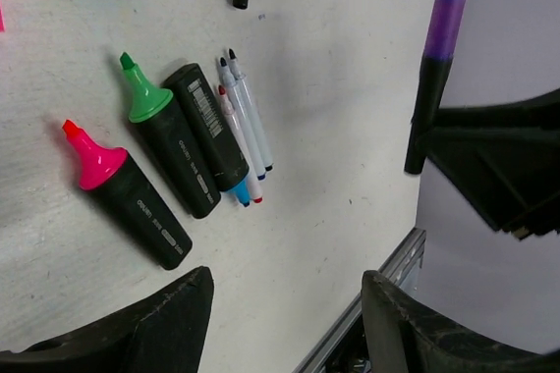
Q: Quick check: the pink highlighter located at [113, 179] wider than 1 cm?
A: Yep.
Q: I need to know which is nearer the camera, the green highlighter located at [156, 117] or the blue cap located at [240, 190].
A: Pretty sure it's the green highlighter.
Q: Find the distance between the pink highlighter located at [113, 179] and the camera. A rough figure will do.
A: 17 cm from the camera.
